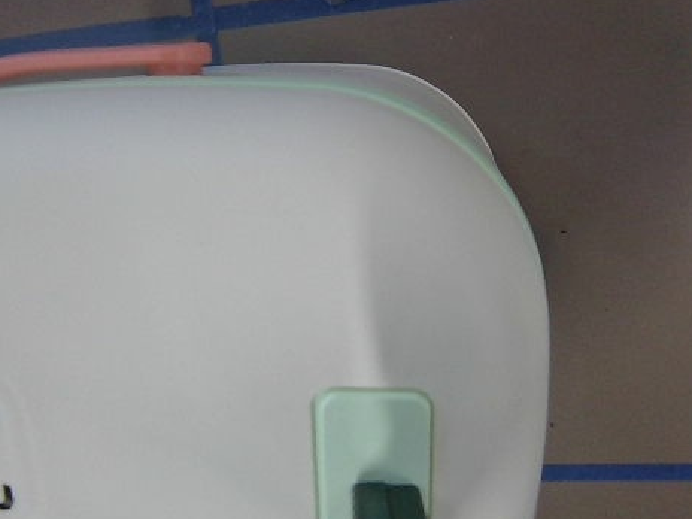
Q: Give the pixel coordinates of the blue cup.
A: not found
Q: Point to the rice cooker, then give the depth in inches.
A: (x=152, y=293), 5.9 inches
